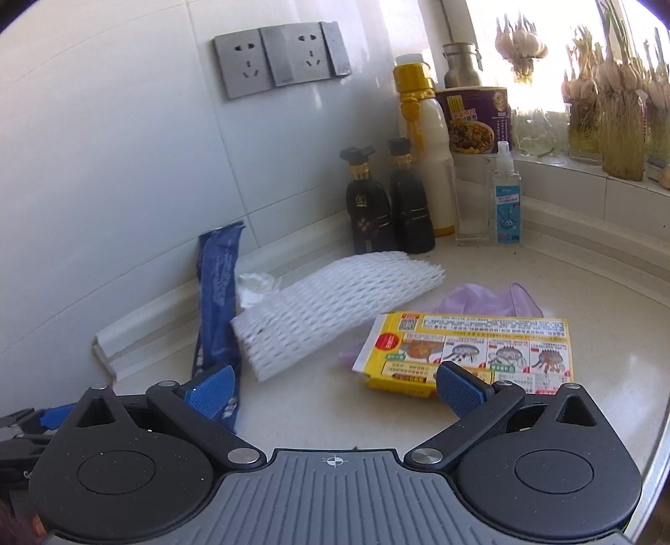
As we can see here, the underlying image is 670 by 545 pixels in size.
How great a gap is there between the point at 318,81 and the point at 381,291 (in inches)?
11.29

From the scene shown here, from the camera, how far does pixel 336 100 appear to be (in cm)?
36.6

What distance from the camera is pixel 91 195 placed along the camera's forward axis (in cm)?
25.6

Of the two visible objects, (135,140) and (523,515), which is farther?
(135,140)

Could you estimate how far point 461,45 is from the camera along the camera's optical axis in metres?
0.346

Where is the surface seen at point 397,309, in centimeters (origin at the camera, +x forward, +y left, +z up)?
(32.3, -6.1, -1.7)

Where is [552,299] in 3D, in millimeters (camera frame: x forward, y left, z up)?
(271, -222, -6)

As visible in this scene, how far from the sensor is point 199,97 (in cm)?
28.0

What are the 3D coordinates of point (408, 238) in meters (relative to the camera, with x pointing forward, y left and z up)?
(0.408, -0.093, 0.073)

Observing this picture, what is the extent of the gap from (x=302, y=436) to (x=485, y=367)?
14.1 centimetres

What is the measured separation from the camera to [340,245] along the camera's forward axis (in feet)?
1.436

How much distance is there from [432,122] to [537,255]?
0.220 meters

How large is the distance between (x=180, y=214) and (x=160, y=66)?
0.605 ft

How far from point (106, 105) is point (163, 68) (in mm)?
76

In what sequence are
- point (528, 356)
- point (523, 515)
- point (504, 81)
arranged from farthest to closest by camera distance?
1. point (504, 81)
2. point (528, 356)
3. point (523, 515)

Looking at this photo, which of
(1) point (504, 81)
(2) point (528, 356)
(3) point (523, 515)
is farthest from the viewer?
(1) point (504, 81)

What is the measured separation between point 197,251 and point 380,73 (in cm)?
36.1

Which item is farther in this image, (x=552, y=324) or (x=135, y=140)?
(x=135, y=140)

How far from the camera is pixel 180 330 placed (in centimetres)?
35.7

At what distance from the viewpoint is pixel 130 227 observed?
29.5 centimetres

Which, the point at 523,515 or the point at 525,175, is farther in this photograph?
the point at 525,175

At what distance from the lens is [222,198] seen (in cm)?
34.4

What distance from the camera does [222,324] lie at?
295mm
